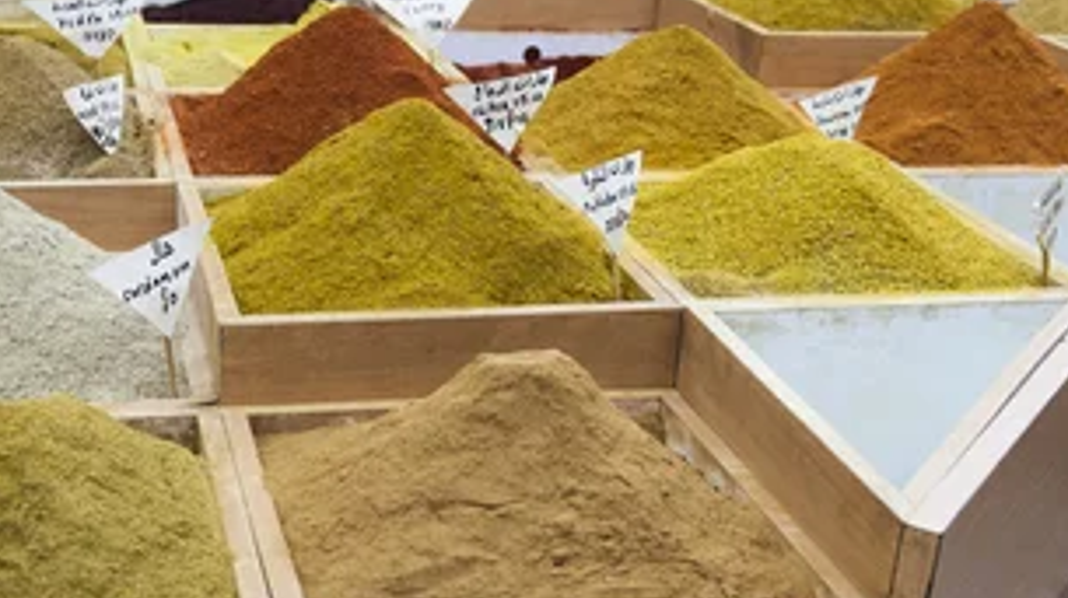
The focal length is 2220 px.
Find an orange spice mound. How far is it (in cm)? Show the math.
Location: (306, 96)
Endpoints: (187, 141), (418, 54)
Size in the image = √((418 − 187)² + (141 − 54)²) = 247 px
Real size ≈ 22.2 cm
Depth = focal length × real size / size in the image = 2220 × 22.2 / 247 = 199.5 cm
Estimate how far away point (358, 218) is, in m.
1.700
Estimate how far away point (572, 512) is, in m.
1.419
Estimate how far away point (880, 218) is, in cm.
176.4
